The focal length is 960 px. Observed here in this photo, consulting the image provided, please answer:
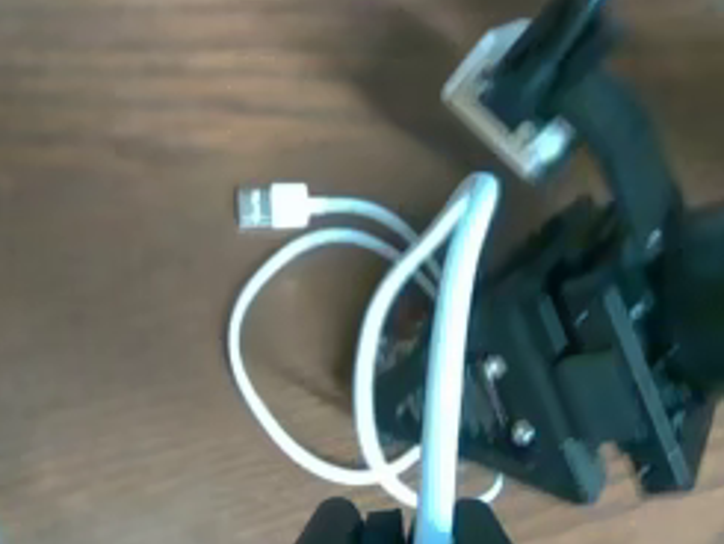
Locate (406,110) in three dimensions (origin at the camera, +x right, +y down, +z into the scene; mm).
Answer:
(18, -66, 389)

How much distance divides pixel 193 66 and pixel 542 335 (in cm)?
17.9

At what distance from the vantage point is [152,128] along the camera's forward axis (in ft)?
1.135

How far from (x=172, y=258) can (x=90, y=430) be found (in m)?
0.063

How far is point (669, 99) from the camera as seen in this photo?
1.474ft

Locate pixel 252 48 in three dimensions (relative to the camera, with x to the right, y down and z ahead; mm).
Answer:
(-42, -87, 372)

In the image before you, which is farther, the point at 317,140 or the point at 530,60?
the point at 317,140

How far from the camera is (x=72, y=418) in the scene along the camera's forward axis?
1.009 ft

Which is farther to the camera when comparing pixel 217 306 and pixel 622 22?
pixel 622 22

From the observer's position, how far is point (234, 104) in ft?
1.185

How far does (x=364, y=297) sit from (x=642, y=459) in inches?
5.25

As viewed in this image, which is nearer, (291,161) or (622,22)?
(291,161)

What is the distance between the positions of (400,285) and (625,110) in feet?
0.364

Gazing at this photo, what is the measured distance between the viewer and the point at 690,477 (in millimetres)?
255

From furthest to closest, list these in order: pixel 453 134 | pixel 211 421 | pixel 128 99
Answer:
1. pixel 453 134
2. pixel 128 99
3. pixel 211 421

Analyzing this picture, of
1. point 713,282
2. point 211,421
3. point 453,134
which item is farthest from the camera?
point 453,134

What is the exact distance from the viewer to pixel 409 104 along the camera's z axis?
391mm

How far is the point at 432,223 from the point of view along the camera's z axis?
378 millimetres

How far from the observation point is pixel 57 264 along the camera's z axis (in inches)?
12.60

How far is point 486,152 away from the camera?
398 millimetres

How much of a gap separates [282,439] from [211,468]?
0.025m

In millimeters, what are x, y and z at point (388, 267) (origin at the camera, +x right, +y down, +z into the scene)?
(10, -2, 365)

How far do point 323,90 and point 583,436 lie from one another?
18.2 cm
